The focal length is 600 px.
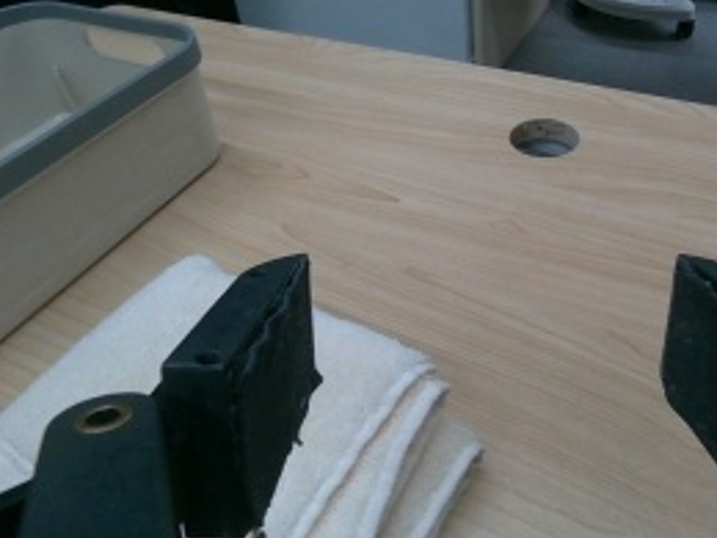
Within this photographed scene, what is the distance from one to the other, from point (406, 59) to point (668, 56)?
1404 mm

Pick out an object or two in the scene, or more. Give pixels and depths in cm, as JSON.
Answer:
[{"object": "bin", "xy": [20, 202], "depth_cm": 32.8}]

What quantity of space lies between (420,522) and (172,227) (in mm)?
261

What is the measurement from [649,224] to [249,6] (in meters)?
1.678

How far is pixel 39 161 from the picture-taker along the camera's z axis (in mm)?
328

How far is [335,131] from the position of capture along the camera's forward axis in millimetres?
458

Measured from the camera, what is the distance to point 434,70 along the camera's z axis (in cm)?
50.5

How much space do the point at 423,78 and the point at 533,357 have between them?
0.969 feet

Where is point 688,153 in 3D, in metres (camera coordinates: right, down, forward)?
(0.222, -0.078, 0.377)

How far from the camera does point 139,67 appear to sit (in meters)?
0.458

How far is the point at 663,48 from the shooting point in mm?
1614

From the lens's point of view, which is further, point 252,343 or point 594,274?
point 594,274

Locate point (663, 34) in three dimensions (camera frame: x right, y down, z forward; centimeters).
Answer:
(90.6, -70.0, 166.4)

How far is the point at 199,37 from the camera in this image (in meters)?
0.621

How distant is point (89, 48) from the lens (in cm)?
47.3

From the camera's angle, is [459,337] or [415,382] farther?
[459,337]

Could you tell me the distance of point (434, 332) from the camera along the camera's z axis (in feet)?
1.005
